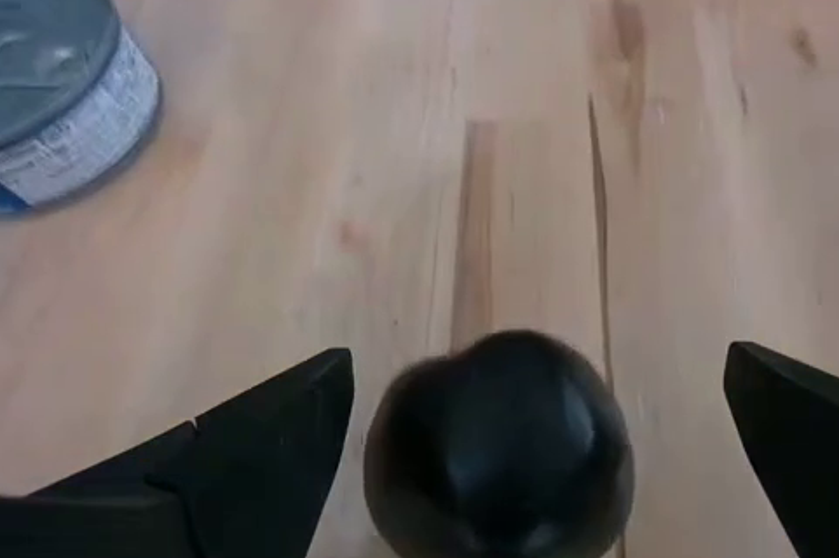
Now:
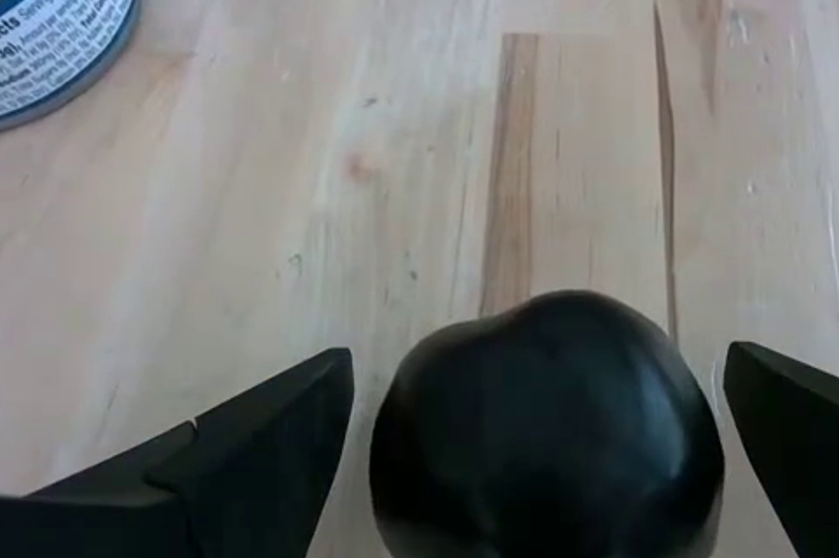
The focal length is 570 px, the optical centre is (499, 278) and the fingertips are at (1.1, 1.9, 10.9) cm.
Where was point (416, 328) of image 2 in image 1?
[398, 362]
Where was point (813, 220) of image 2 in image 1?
[718, 264]
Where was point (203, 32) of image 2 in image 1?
[213, 127]
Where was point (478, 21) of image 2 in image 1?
[446, 112]
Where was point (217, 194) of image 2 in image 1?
[230, 259]
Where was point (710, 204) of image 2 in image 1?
[636, 254]
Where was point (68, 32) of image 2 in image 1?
[108, 133]
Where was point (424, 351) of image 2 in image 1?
[403, 379]
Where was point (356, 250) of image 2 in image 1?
[348, 300]
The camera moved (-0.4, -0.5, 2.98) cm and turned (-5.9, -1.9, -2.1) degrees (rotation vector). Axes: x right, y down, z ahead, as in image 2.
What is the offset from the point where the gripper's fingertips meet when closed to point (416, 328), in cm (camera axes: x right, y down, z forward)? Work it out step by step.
Same point in image 1: (398, 362)
Lens distortion: small
Without the rotation = (398, 362) rotated by (5.9, 1.9, 2.1) degrees = (416, 299)
Disparity in y = 299 − 328 = -29 px
Pixels from centre = 299 − 278 = 21 px
Depth = (focal length × move down − pixels from centre × move ahead) / disparity = (570 × (-0.5) − 21 × 2.98) / (-29) = (-285 − 62.58) / (-29) = -347.58 / (-29) = 12.0 cm
Right of the camera = (x − centre x) × depth / focal length = (416 − 499) × 12.0 / 570 = -1.7 cm
Down from the camera = (y − centre y) × depth / focal length = (328 − 278) × 12.0 / 570 = 1.1 cm
From the fingertips = (right, down, depth) − fingertips = (-1.7, 1.1, 12.0) − (1.1, 1.9, 10.9) = (-2.8, -0.8, 1.1) cm
Is that point where the fingertips would close? maybe
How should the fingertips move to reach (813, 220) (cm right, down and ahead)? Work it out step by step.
Same point in image 1: (718, 264)
Lens distortion: small
Without the rotation = (718, 264) rotated by (5.9, 1.9, 2.1) degrees = (743, 213)
Disparity in x = 743 − 813 = -70 px
Pixels from centre = 743 − 499 = 244 px
Depth = (focal length × move right − pixels from centre × move ahead) / disparity = (570 × (-0.4) − 244 × 2.98) / (-70) = (-228 − 727.12) / (-70) = -955.12 / (-70) = 13.6 cm
Right of the camera = (x − centre x) × depth / focal length = (813 − 499) × 13.6 / 570 = 7.5 cm
Down from the camera = (y − centre y) × depth / focal length = (220 − 278) × 13.6 / 570 = -1.4 cm
From the fingertips = (right, down, depth) − fingertips = (7.5, -1.4, 13.6) − (1.1, 1.9, 10.9) = (6.4, -3.3, 2.7) cm
Is that point where the fingertips would close? no
